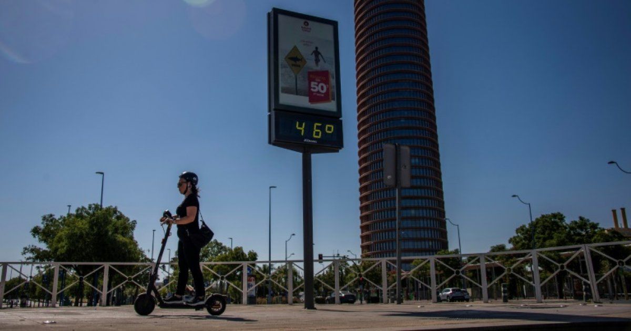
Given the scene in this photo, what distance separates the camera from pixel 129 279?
18109 mm

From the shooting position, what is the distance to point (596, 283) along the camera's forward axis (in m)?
15.9

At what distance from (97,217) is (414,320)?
1394 inches

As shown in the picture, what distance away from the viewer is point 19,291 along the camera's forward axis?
2227cm

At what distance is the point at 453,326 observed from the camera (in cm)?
478

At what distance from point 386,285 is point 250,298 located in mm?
6498

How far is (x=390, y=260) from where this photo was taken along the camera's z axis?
23.1 metres

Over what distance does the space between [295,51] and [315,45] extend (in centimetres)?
75

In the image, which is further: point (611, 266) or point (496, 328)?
point (611, 266)

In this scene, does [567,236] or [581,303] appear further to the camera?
[567,236]

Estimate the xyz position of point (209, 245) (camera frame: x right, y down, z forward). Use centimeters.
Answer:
(-1496, 1119, 6638)

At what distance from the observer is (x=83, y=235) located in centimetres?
3556

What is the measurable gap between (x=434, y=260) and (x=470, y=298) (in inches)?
1010

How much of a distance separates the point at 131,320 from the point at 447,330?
3990mm

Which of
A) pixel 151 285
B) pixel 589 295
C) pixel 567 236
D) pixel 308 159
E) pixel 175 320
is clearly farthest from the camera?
pixel 567 236

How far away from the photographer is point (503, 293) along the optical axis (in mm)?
19641

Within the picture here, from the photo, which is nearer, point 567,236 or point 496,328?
point 496,328

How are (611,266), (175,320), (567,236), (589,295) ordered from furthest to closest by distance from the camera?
1. (567,236)
2. (611,266)
3. (589,295)
4. (175,320)

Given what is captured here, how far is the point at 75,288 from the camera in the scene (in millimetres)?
49938

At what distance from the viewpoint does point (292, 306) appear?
16359mm

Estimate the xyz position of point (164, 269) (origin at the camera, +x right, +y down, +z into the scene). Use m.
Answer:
(-6.26, 4.33, 19.58)

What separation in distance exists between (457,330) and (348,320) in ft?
6.83

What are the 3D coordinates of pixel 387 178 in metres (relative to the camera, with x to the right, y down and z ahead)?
(2.50, 0.47, 16.48)
